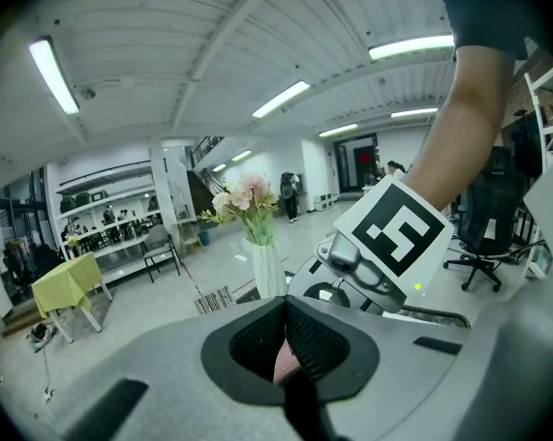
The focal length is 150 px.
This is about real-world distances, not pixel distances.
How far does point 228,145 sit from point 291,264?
14.903ft

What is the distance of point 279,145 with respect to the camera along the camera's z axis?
4486 mm

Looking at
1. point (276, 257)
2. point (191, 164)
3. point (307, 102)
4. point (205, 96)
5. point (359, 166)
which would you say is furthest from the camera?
point (191, 164)

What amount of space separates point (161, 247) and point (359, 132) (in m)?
6.456

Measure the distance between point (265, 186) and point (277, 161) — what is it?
15.808 ft

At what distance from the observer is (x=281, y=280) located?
1.018 feet

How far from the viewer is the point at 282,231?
125.31 inches

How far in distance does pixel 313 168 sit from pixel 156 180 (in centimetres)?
423.8

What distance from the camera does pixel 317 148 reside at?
465.5 centimetres

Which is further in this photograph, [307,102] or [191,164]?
[191,164]

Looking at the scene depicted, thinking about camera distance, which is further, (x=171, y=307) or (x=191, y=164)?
(x=191, y=164)

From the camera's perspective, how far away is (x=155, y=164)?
2325 millimetres

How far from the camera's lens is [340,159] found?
5.443 m

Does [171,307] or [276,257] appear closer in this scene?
[276,257]

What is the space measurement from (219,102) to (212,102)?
0.129 m

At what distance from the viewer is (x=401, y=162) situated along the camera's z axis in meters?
3.950

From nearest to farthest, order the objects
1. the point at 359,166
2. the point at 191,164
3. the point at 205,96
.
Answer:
the point at 205,96
the point at 359,166
the point at 191,164

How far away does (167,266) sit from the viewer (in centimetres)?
219.2

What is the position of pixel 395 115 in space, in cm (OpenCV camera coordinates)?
(292.8, -264.8, 255.5)

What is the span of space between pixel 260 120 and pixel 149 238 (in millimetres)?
3507

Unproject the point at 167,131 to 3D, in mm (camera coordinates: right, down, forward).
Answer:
(-2272, -1871, 2377)

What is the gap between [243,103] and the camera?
2.522 meters

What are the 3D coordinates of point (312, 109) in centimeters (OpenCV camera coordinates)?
(88.0, -279.5, 312.6)
